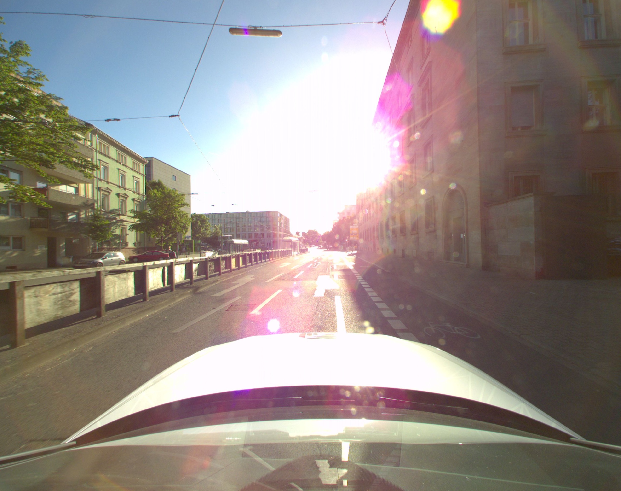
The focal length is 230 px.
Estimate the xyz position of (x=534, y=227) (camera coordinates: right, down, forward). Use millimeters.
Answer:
(8114, -599, 8589)

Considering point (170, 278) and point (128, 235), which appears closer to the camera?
point (170, 278)

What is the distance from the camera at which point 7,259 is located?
61.7ft

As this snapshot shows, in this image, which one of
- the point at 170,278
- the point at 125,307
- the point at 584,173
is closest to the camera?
the point at 125,307

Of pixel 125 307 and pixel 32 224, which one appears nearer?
pixel 125 307

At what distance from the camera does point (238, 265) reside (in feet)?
48.3

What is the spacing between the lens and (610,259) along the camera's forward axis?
8628mm

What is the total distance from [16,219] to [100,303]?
2555 centimetres

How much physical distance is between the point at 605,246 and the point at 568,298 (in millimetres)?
4753

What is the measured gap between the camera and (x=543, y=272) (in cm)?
850

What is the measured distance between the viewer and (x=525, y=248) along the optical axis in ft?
29.5

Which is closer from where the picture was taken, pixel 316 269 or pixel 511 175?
pixel 511 175

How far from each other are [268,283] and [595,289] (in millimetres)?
10387

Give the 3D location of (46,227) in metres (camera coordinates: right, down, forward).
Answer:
(-24.03, -1.48, 20.80)

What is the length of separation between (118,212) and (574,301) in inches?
1696

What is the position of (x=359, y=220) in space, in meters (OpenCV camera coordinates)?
(11.88, -6.18, 61.76)

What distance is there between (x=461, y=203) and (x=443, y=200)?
1678mm

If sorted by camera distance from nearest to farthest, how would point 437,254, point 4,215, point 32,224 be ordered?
point 437,254
point 4,215
point 32,224

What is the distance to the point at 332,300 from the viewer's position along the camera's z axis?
6638 millimetres

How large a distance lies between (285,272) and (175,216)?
2693 centimetres

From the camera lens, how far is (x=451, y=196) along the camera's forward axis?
14228mm

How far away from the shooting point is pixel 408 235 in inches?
867

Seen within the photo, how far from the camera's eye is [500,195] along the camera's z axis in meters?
11.0
